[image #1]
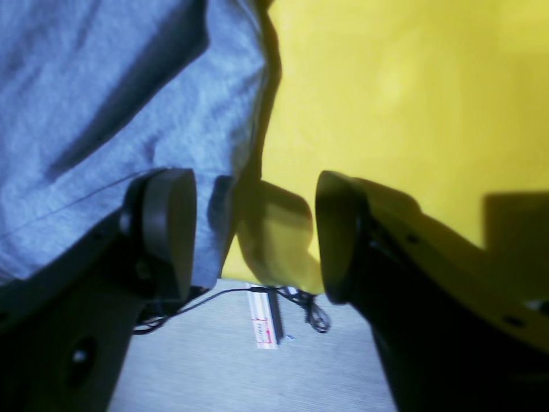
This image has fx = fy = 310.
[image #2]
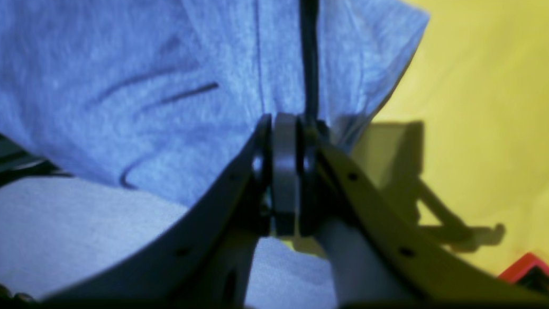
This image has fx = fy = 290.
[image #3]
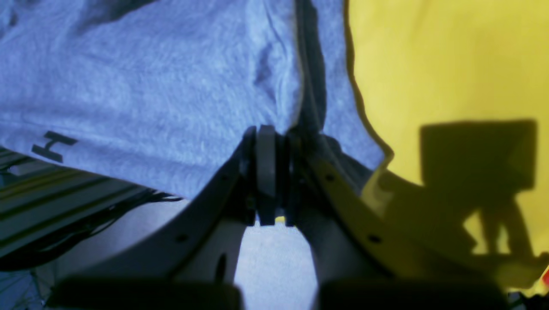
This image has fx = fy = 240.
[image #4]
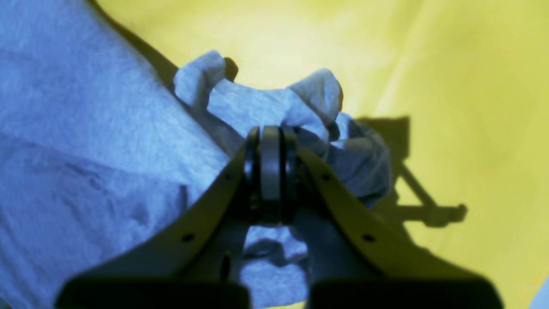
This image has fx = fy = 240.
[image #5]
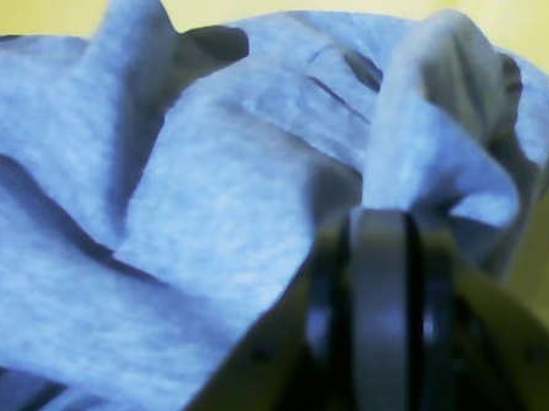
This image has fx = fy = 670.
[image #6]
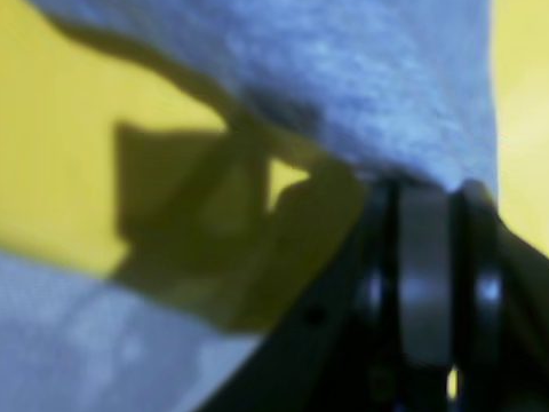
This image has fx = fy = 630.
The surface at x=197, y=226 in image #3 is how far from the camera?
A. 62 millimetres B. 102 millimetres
A
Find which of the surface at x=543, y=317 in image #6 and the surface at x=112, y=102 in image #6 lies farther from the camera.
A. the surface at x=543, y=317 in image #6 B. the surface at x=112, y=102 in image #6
B
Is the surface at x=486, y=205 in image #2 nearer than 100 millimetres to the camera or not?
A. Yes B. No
B
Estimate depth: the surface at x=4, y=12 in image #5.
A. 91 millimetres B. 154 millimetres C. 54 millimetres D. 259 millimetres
D
